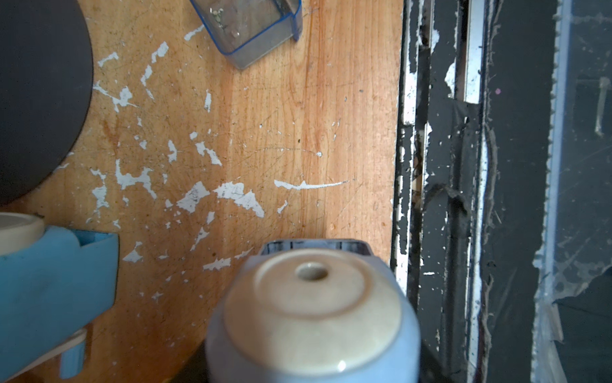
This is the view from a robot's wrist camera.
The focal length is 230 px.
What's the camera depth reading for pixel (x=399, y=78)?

0.161 m

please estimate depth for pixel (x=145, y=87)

0.159 m

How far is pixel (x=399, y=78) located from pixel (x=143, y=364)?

0.268 m

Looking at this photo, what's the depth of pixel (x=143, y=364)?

0.169 m

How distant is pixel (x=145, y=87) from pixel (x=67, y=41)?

0.043 m

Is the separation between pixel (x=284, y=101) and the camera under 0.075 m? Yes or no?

no

